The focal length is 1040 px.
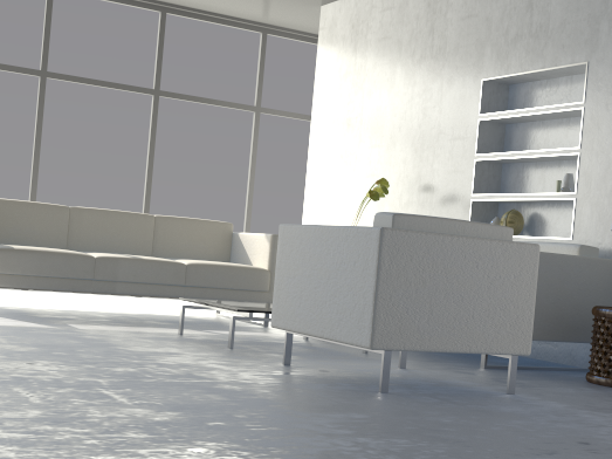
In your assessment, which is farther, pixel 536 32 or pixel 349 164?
pixel 349 164

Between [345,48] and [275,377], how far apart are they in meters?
4.63

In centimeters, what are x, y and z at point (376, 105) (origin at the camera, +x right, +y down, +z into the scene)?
(51, -90, 761)

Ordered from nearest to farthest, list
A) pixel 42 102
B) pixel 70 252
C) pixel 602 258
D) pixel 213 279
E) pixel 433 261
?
pixel 433 261 → pixel 602 258 → pixel 70 252 → pixel 213 279 → pixel 42 102

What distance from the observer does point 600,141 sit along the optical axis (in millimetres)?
5570

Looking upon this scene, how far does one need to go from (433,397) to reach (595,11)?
2.92 meters

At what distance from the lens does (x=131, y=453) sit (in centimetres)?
227

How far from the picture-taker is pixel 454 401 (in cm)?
366

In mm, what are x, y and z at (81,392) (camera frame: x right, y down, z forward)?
(-672, 489, 3108)

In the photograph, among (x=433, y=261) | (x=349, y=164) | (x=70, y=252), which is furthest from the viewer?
(x=349, y=164)

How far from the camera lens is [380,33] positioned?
7.64 m

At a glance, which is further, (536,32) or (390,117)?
(390,117)

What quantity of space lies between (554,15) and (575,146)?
2.51 feet

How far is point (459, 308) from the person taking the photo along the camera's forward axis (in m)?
3.85

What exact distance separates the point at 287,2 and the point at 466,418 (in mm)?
5820

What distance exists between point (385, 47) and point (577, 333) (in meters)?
3.11

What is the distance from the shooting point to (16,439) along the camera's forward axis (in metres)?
2.32

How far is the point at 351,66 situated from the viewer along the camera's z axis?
7.97 metres

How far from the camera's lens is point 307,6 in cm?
854

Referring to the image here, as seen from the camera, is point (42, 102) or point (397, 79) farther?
point (42, 102)

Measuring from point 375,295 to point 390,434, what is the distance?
3.04 ft

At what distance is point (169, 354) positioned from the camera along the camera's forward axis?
4422 mm

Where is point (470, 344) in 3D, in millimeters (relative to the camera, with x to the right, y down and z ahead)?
(622, 434, 3880)
